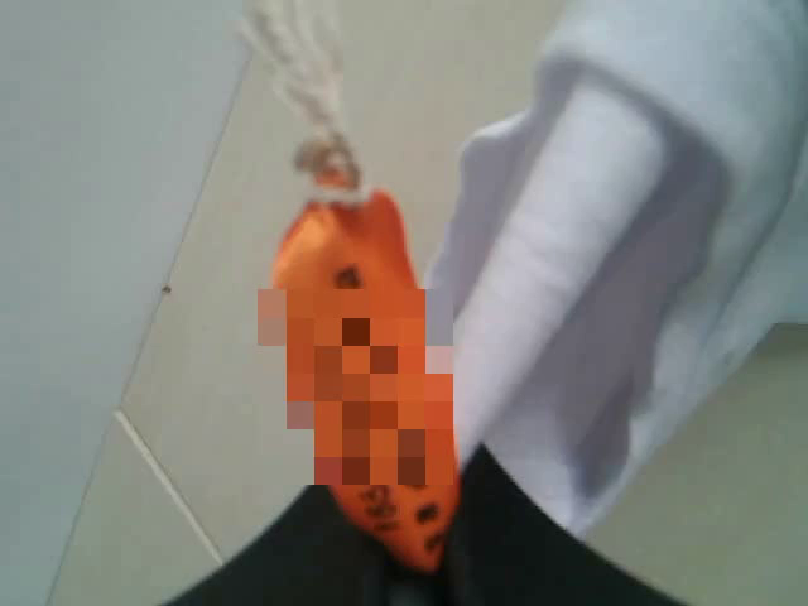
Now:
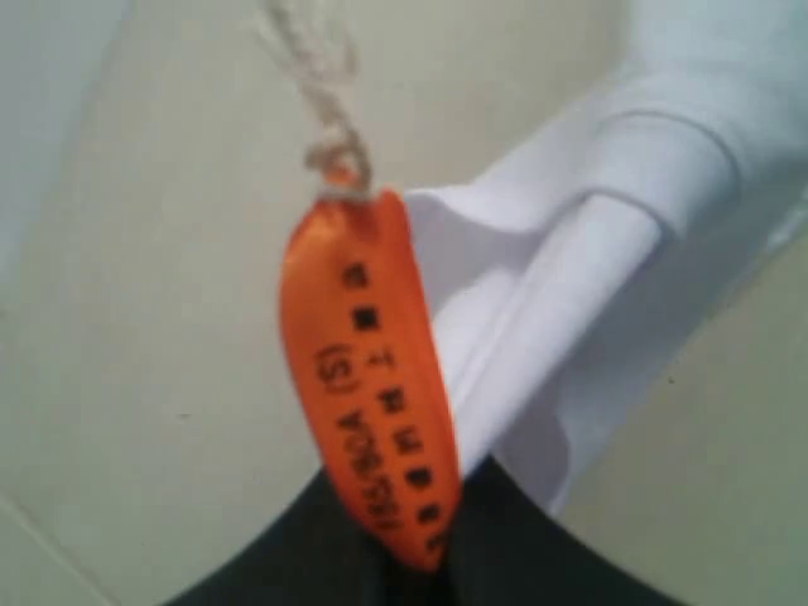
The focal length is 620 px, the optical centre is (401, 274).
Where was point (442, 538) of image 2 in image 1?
on the gripper
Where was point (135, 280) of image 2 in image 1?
hidden
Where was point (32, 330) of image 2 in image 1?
[186, 308]
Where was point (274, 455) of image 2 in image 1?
hidden
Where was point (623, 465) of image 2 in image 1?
out of view
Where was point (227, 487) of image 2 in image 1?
hidden
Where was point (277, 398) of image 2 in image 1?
hidden
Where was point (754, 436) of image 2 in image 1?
out of view
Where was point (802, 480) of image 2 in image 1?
out of view
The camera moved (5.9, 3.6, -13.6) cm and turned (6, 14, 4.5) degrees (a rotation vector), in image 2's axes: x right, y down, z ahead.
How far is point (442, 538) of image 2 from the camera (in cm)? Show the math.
In image 1: it moves with the camera, so can't triangulate
Depth by eye: about 7.1 cm
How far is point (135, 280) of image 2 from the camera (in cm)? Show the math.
In image 1: hidden, so can't triangulate
Depth by eye: about 47.8 cm
